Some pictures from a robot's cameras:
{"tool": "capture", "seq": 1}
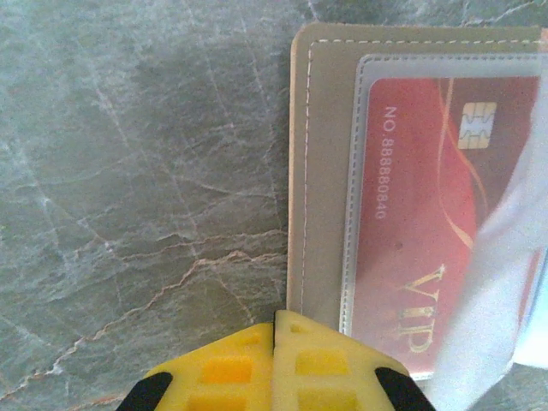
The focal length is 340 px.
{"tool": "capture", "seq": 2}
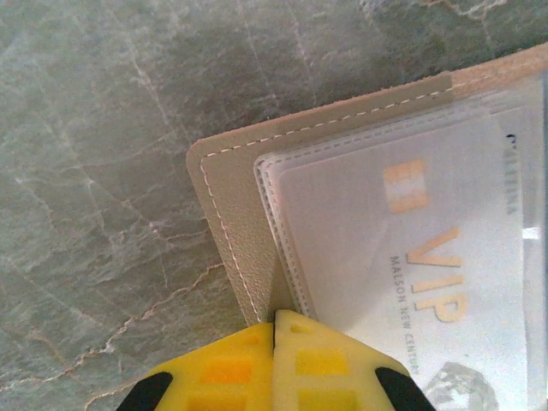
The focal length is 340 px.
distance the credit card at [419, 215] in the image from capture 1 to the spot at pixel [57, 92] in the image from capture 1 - 9 cm
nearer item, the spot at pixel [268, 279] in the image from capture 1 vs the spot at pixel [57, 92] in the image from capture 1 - the spot at pixel [57, 92] in the image from capture 1
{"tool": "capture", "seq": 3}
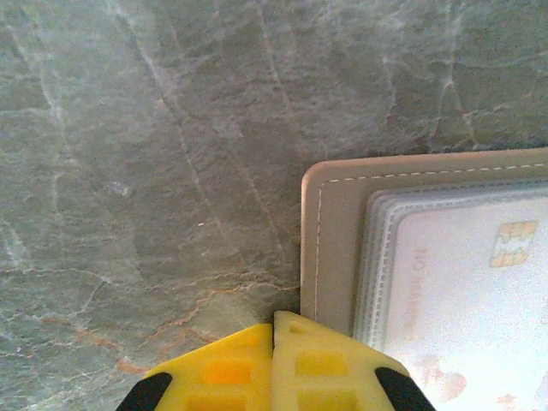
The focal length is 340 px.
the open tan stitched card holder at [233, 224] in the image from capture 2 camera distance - 8 cm
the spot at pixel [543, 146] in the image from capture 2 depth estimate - 8 cm
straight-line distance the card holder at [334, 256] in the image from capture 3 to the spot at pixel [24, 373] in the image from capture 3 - 9 cm
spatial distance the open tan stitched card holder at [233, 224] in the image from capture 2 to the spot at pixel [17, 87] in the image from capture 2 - 5 cm
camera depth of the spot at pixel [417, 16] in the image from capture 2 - 7 cm
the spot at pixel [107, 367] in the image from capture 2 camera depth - 9 cm
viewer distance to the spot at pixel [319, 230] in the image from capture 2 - 8 cm
